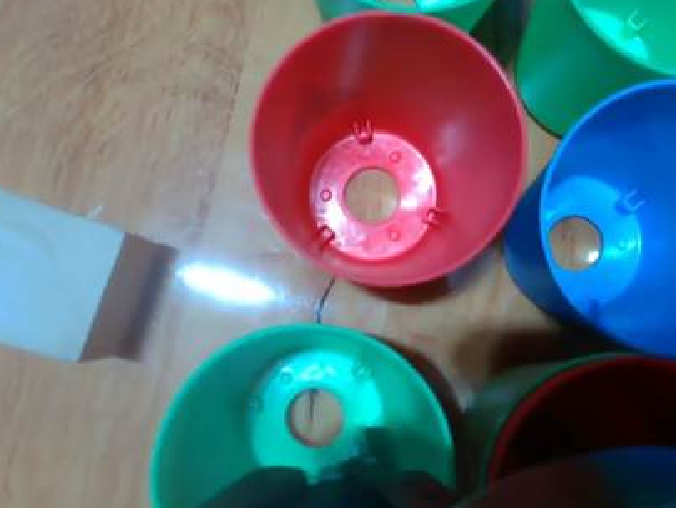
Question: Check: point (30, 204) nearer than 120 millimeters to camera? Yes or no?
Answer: No.

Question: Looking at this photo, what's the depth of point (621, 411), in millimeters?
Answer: Approx. 247 millimeters.

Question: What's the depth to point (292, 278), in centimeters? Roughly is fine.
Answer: Approx. 30 centimeters.

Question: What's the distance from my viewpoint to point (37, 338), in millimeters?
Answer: Approx. 243 millimeters.

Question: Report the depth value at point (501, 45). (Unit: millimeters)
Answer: Approx. 305 millimeters.

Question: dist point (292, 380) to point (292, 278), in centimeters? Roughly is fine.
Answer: Approx. 4 centimeters.

